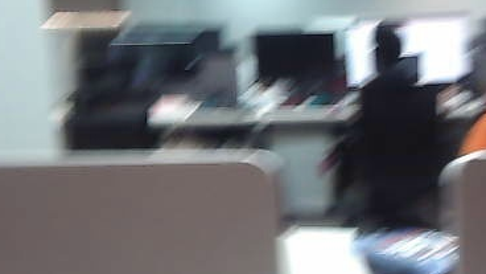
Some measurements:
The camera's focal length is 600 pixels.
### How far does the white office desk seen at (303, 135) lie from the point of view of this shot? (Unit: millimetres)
About 3995 mm

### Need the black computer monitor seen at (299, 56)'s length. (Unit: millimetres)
About 521 mm

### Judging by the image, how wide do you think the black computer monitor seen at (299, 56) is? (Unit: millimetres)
About 310 mm

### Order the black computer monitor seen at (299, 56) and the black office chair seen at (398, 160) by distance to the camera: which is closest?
The black office chair

